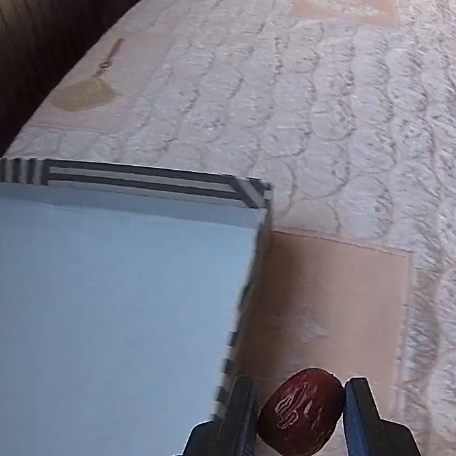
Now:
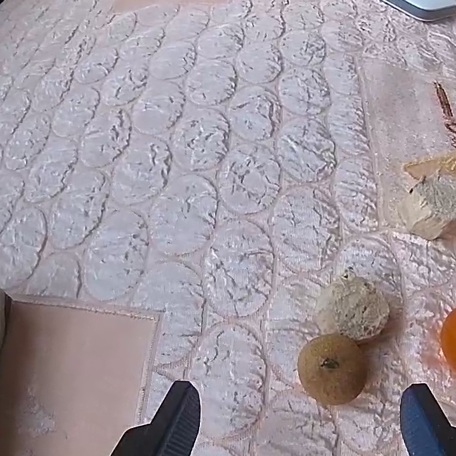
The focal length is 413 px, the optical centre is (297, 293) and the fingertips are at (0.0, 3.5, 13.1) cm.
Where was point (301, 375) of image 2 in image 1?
out of view
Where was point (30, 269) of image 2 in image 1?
[283, 207]
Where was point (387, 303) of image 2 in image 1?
out of view
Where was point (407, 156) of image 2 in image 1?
out of view
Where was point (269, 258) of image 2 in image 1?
out of view
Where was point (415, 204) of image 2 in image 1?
out of view
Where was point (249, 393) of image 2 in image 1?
out of view
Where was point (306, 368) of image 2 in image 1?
out of view
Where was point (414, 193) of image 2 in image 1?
out of view
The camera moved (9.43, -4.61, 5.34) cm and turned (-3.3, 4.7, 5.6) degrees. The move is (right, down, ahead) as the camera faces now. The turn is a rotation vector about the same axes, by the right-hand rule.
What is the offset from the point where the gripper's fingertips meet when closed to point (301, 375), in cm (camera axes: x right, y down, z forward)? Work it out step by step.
Same point in image 1: out of view, so can't triangulate
Estimated depth ≈ 14.1 cm
Right of the camera = (x - centre x) · depth / focal length = (301 - 297) · 14.1 / 413 = 0.1 cm
Down from the camera = (y - centre y) · depth / focal length = (375 - 293) · 14.1 / 413 = 2.8 cm
Offset = (right, down, depth) - fingertips = (0.1, 2.8, 14.1) - (0.0, 3.5, 13.1) = (0.1, -0.7, 1.0) cm
If I closed now, would that point be between the fingertips? maybe
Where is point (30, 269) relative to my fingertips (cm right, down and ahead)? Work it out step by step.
Same point in image 1: (283, 207)
Lens distortion: too large to triangulate
Estimated depth ≈ 16.2 cm
Right of the camera ≈ -12.4 cm
Down from the camera ≈ -1.1 cm
Offset = (right, down, depth) - fingertips = (-12.4, -1.1, 16.2) - (0.0, 3.5, 13.1) = (-12.4, -4.6, 3.1) cm
If I closed now, would that point be between the fingertips? no
